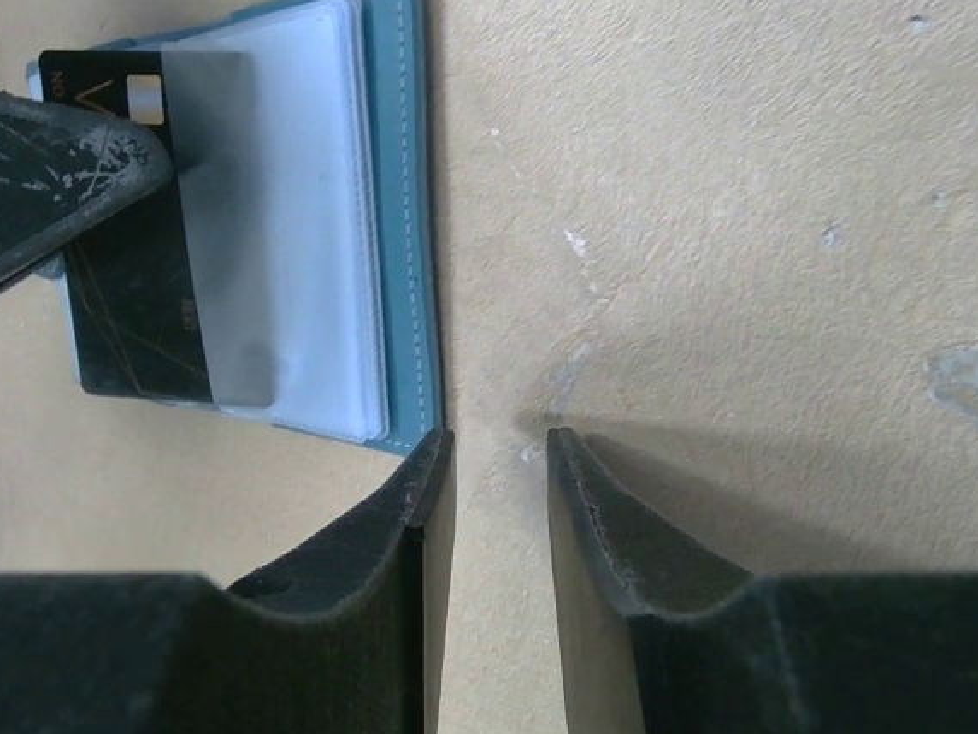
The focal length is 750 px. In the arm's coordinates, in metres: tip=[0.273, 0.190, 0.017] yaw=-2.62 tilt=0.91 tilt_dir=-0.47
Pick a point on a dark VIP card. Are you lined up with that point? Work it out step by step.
Dark VIP card: at (129, 269)
Spot straight below the gripper: (526, 431)
Offset right in the picture ≈ -0.098 m
Offset up in the picture ≈ 0.033 m
Picture right, in the arm's axes = (cos(yaw), sin(yaw)) = (cos(-2.62), sin(-2.62)) = (-0.867, -0.498)
Picture up, in the arm's axes = (-sin(yaw), cos(yaw)) = (0.498, -0.867)
Move = offset right × picture right + offset up × picture up = -0.098 × (-0.867, -0.498) + 0.033 × (0.498, -0.867) = (0.101, 0.020) m
New position = tip + move = (0.273, 0.190) + (0.101, 0.020) = (0.374, 0.210) m
Length of the move = √(0.101² + 0.020²) = 0.103 m
Lined up (within 0.02 m)? 0.103 ≥ 0.02, so no
